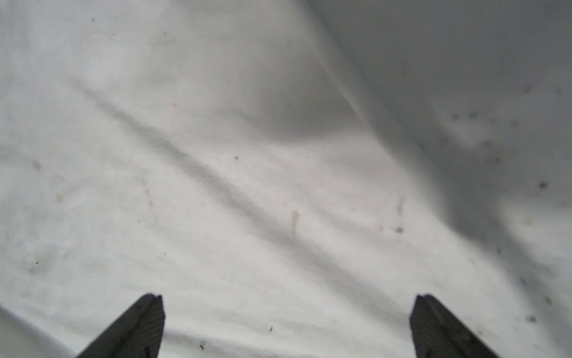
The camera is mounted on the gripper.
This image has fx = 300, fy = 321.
The z-distance from the camera to pixel (444,115) is 117 mm.
The depth at pixel (33,308) is 251 mm.
The depth of pixel (519,190) is 119 mm.
The range from the camera to pixel (317,99) is 129 mm.
Comparing pixel (2,181) with pixel (397,242), the nearer to the camera is pixel (397,242).
